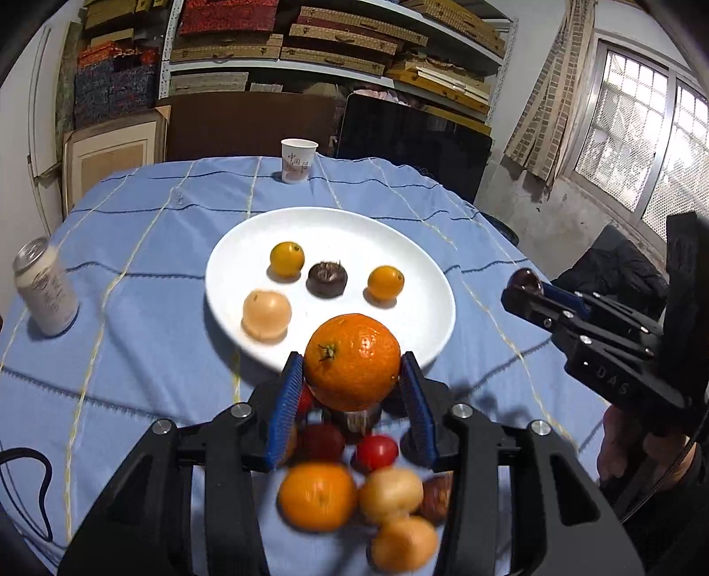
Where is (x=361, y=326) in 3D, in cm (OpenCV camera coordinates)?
(0.5, 1.5, 11.9)

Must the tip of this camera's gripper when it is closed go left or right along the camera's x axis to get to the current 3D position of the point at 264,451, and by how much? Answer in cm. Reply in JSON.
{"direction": "left", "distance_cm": 2.3}

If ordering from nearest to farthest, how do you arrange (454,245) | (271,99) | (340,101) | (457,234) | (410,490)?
(410,490)
(454,245)
(457,234)
(271,99)
(340,101)

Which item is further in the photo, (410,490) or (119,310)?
(119,310)

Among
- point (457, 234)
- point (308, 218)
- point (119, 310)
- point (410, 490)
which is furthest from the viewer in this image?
point (457, 234)

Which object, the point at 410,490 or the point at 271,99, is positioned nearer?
the point at 410,490

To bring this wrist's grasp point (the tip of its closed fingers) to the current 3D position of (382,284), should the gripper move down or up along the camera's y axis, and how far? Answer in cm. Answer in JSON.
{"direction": "up", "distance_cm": 4.3}

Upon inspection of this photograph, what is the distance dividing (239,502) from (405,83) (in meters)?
1.64

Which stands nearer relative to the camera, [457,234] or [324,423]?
[324,423]

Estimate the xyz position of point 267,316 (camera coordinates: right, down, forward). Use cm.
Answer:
(-6.5, 1.9, 20.8)

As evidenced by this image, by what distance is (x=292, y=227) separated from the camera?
34.0 centimetres

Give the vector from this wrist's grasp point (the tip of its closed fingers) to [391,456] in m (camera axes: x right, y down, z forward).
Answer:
(0.028, 0.076, 0.028)

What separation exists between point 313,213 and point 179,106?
3.887ft

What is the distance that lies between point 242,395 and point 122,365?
118mm

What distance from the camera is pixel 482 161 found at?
1.50 m

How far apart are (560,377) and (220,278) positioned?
0.41 metres

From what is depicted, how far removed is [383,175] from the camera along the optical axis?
63.6 cm

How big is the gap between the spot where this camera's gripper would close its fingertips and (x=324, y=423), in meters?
0.07

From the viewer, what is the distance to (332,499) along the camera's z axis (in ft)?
0.39

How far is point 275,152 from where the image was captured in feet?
3.88

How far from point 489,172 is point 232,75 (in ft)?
5.49

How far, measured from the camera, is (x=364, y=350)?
0.11m

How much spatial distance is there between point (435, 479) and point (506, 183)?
182.7 cm

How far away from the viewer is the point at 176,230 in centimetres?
31.9

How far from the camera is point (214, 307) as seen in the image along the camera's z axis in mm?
199

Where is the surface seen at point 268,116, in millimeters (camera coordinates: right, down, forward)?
(-392, -838, 1064)

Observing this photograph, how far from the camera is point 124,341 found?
18.1 cm
